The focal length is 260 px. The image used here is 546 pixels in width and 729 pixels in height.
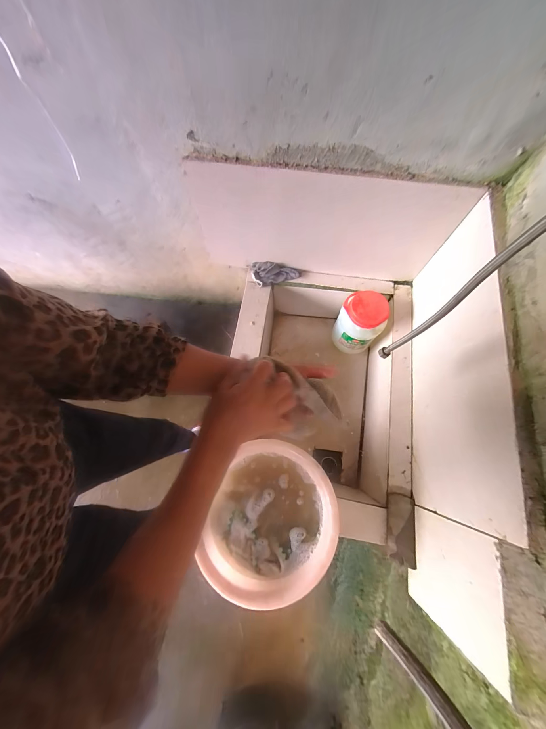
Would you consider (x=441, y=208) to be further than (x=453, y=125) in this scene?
Yes

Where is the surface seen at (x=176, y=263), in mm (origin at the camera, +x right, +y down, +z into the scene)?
(-416, -431, 1104)

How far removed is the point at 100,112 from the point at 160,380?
0.748 meters

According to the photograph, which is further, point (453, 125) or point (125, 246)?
point (125, 246)

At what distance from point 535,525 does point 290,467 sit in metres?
0.490

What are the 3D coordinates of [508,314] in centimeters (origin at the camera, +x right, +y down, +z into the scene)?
(50.9, -10.7, 55.5)

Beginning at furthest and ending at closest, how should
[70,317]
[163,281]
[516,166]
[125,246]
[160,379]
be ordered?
[163,281]
[125,246]
[516,166]
[160,379]
[70,317]

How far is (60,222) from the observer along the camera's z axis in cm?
95.5

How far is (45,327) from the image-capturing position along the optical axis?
23.0cm

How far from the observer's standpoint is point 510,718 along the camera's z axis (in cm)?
44.7

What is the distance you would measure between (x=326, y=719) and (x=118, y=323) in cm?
144.3

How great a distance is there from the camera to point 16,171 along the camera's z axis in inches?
30.74

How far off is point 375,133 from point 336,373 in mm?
807

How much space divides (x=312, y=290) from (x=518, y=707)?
108.0 centimetres

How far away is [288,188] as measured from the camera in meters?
0.742

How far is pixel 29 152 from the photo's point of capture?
0.722 meters

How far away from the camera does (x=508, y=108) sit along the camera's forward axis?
54.6 centimetres

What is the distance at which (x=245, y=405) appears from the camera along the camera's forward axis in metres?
0.335

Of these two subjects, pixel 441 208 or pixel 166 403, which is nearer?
pixel 441 208

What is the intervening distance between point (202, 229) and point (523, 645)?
125.9 cm

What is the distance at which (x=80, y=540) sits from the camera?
1.651 ft

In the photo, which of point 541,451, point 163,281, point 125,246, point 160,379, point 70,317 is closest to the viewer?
point 70,317

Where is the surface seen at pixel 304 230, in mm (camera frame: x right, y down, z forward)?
(108, -466, 896)
